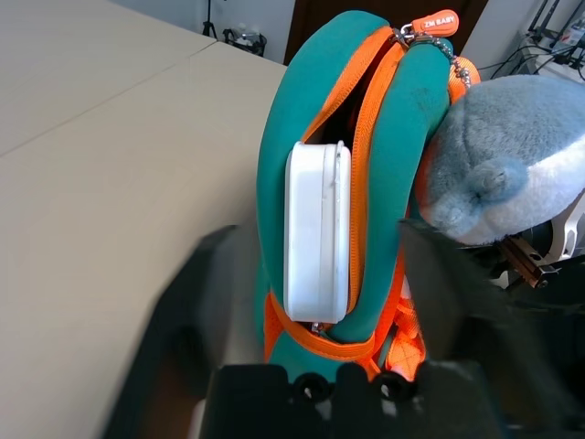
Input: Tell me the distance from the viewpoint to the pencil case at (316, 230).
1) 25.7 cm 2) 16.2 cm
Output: 2)
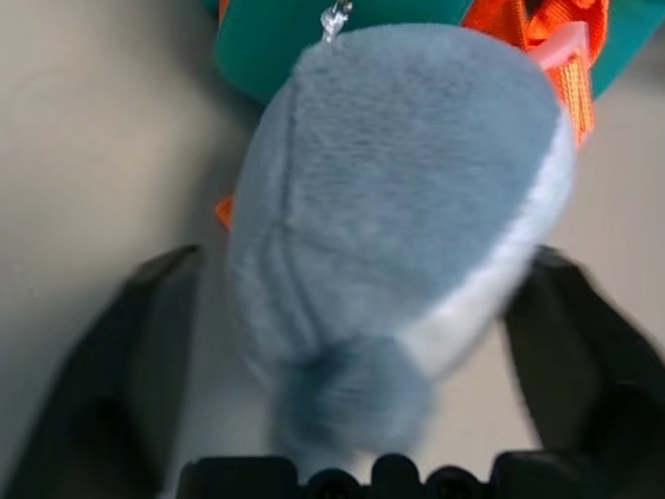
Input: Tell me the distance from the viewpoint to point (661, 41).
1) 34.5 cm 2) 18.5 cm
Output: 1)
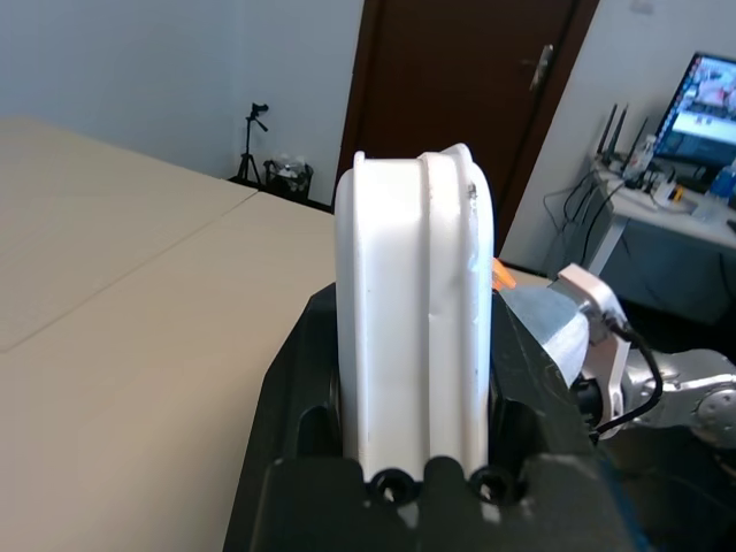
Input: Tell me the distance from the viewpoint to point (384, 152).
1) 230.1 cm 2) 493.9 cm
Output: 1)
